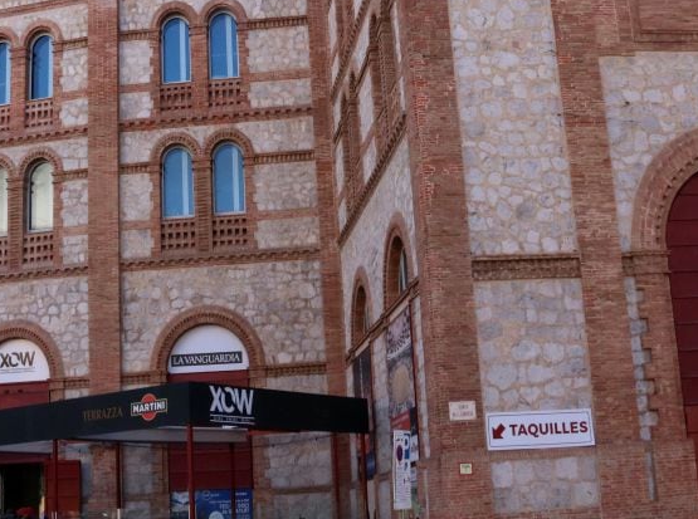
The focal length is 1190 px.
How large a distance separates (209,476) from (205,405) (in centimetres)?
828

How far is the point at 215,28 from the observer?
2957cm

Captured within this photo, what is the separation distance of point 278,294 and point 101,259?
432 cm

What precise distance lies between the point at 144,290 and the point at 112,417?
7710mm

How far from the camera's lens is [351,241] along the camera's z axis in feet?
85.8

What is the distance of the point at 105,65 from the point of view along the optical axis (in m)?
29.0

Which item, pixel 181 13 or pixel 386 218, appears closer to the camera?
pixel 386 218

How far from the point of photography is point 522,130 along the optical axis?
20.0 metres

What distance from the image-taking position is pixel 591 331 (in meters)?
19.4

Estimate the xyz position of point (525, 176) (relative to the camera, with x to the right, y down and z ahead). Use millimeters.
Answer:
(2852, -1365, 19813)

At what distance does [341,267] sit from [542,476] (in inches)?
386

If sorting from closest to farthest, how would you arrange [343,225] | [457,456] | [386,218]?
[457,456] < [386,218] < [343,225]

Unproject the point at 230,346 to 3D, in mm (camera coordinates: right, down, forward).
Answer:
(-2759, 2020, 27858)

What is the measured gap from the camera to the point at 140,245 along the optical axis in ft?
92.7

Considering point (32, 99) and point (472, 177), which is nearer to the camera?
point (472, 177)

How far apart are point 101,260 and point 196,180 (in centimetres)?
299

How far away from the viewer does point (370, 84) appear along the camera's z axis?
23511mm

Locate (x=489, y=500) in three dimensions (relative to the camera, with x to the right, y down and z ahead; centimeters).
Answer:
(207, 359, 1841)

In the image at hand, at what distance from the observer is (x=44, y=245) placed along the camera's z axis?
28734mm

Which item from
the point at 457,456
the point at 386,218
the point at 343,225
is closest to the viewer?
the point at 457,456

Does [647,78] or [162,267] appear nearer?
[647,78]

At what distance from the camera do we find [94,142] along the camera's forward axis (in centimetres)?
2854

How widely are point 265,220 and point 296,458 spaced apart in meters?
5.53
